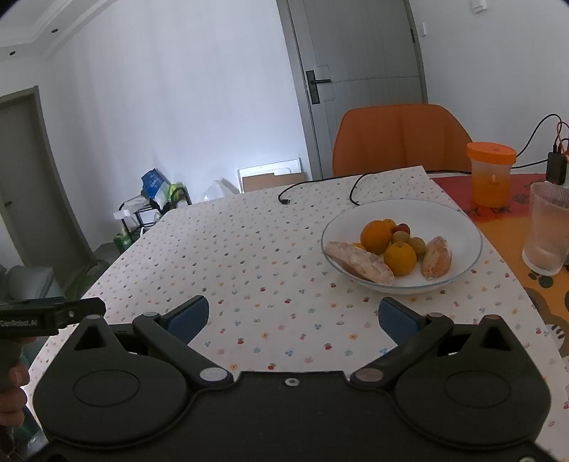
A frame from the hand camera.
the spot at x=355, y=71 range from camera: 1.4 meters
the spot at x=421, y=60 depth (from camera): 1.3 meters
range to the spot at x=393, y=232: 0.3 meters
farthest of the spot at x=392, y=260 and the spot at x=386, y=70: The spot at x=386, y=70
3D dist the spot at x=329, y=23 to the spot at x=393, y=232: 1.7 meters
